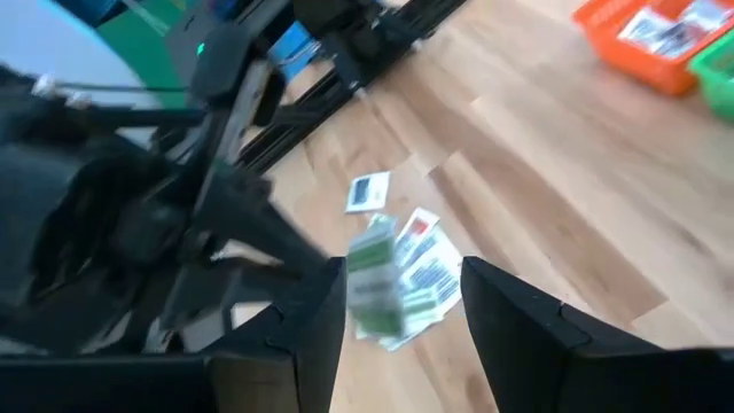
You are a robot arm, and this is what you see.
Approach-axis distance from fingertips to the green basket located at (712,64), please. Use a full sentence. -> For the fingertips to be even with the green basket located at (712,64), the arm must advance 0.188 meters.
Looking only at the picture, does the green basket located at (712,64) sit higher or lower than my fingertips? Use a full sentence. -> The green basket located at (712,64) is higher in the picture.
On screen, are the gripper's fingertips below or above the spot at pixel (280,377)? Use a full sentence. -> In the frame, the gripper's fingertips are above the spot at pixel (280,377).
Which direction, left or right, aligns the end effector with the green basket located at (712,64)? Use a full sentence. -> Relative to the gripper, the green basket located at (712,64) is on the right.
